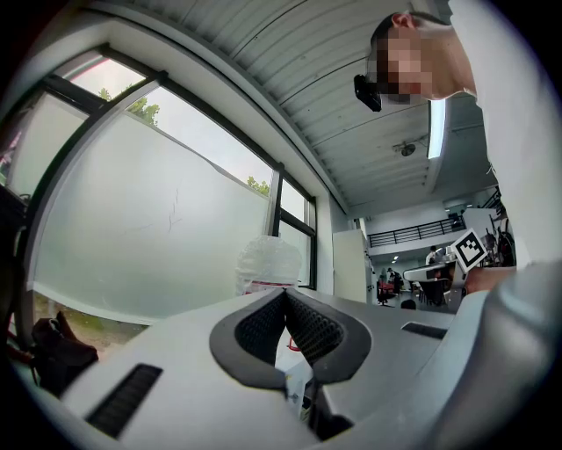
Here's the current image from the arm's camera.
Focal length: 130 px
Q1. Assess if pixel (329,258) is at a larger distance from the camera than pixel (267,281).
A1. yes

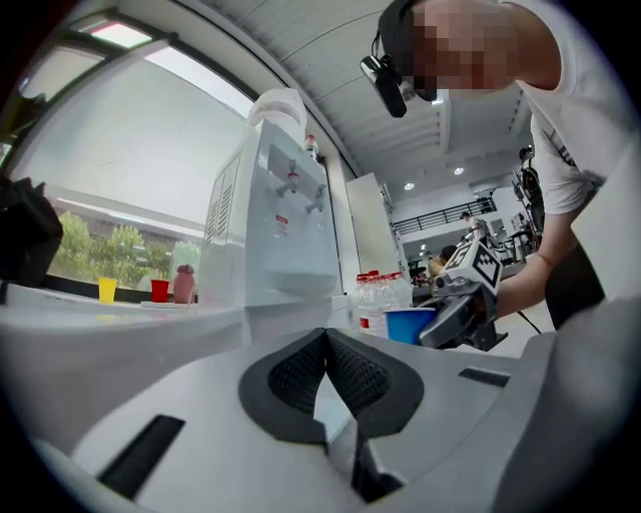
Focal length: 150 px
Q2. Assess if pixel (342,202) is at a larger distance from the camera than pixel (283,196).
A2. yes

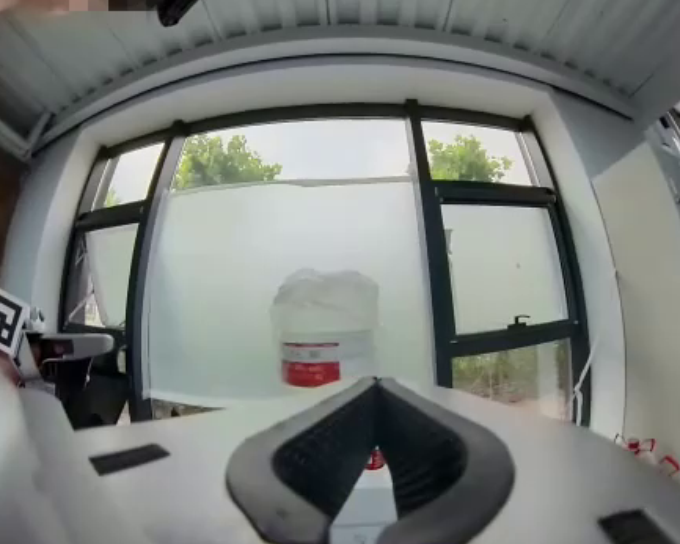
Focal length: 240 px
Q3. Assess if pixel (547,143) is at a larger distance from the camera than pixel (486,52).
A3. yes

